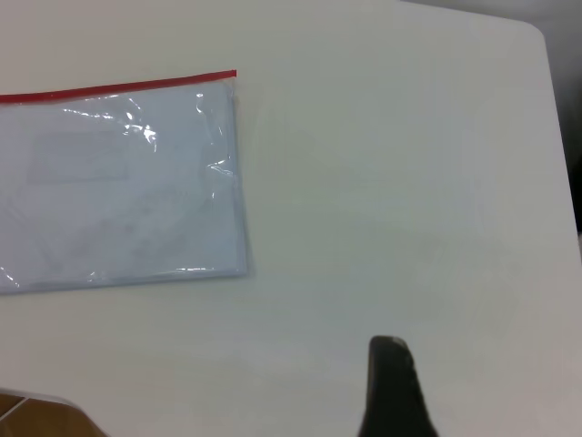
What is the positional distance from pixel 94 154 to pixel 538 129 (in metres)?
0.48

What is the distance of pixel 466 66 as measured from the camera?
26.16 inches

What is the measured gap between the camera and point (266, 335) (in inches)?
18.87

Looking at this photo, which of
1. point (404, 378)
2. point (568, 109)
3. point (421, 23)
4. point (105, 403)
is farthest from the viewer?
point (568, 109)

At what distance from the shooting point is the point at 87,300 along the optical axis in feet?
1.58

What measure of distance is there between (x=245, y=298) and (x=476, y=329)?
0.21 metres

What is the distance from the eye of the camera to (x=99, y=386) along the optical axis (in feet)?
1.47

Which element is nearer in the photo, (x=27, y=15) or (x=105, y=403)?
(x=105, y=403)

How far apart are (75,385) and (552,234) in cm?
46.4

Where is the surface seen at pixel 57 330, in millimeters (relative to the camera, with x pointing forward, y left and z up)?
(466, 191, -90)

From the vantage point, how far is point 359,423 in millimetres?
451

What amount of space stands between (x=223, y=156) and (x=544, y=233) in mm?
332

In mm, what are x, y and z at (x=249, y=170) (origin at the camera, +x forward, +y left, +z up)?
(563, 37, 54)

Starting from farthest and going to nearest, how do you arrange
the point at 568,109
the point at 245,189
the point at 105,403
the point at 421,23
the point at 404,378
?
the point at 568,109, the point at 421,23, the point at 245,189, the point at 105,403, the point at 404,378

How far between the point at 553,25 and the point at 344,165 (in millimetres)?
409

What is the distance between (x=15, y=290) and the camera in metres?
0.48

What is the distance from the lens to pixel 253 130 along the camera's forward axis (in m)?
0.59

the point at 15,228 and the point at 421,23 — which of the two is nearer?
the point at 15,228

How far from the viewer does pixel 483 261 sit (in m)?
0.54

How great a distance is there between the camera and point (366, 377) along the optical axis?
469mm

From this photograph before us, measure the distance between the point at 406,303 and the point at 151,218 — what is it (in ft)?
0.82

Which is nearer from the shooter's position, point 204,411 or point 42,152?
point 204,411

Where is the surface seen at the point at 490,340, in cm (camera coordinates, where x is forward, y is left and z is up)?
(49.6, -18.2, -10.5)
